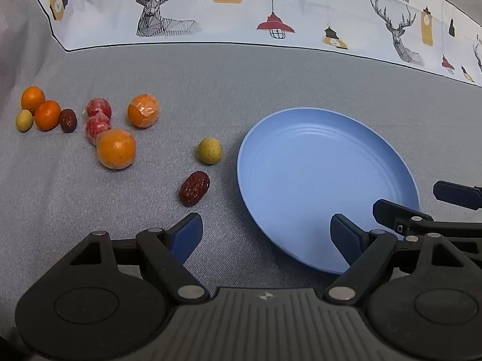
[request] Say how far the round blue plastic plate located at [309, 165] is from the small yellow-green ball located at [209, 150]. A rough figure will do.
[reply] Just about 11 cm.
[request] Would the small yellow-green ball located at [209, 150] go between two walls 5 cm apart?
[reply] Yes.
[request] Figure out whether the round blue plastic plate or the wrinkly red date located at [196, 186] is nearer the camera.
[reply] The nearer one is the wrinkly red date.
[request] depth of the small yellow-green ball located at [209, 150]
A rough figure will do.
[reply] I'd estimate 24 cm.
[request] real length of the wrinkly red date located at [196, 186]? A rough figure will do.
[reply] Approximately 3 cm.
